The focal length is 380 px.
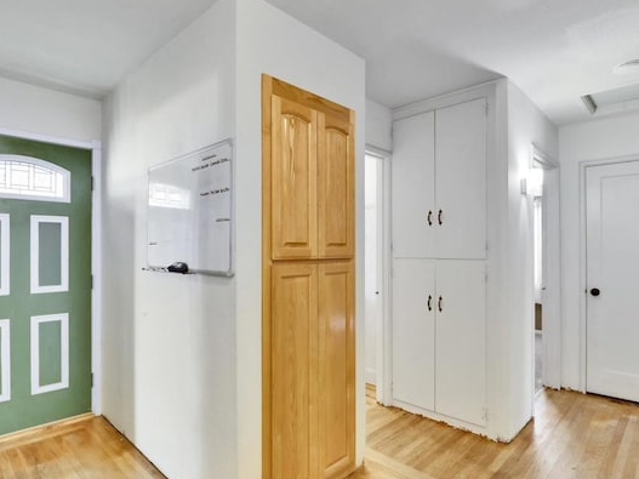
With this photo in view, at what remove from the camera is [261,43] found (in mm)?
1884

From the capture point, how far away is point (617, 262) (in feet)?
11.9

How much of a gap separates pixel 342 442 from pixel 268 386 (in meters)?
0.75

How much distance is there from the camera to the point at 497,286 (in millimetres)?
2767

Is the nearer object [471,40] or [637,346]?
[471,40]

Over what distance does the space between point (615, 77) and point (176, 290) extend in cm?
336

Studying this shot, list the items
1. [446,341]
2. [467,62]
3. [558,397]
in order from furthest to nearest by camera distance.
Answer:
[558,397] > [446,341] > [467,62]

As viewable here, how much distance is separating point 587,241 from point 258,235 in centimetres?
348

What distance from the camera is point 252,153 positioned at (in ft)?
6.02

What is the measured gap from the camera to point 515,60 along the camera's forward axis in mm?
2534

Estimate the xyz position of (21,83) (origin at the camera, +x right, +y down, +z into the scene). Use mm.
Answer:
(-2219, -1161, 2762)

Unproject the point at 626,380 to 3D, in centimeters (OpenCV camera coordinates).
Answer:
(279, 129, 354)

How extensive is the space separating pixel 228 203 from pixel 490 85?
221 cm

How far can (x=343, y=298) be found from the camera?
231 cm

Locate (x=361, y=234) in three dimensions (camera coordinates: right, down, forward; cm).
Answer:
(27, -3, 247)

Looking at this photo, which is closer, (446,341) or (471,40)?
(471,40)

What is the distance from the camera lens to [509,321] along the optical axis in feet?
9.03

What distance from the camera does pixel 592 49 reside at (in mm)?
2426

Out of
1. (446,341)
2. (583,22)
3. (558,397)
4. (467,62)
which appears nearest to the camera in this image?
(583,22)

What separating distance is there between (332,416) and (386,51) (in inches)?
88.6

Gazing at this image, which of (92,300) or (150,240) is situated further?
(92,300)

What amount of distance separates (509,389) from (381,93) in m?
2.41

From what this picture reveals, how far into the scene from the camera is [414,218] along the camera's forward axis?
3.26 metres
